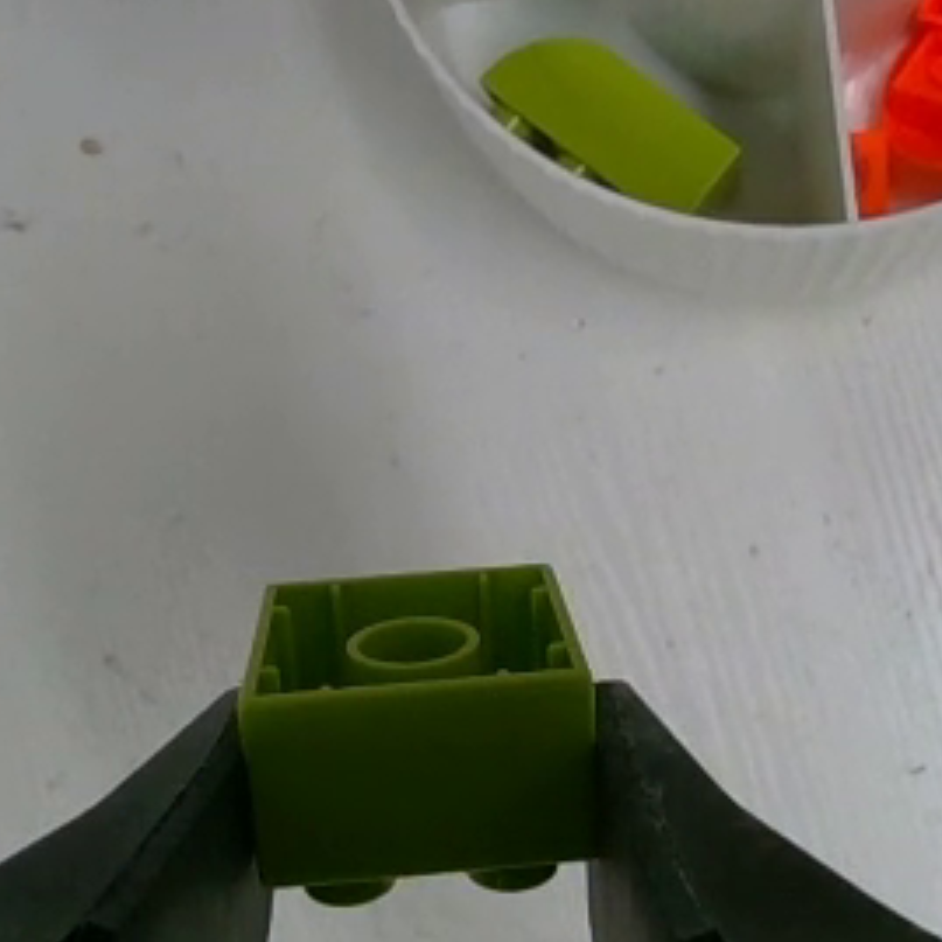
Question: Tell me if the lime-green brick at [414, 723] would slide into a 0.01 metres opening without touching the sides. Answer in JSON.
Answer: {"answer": false}

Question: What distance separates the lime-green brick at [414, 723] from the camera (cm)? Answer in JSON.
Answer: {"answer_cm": 12.4}

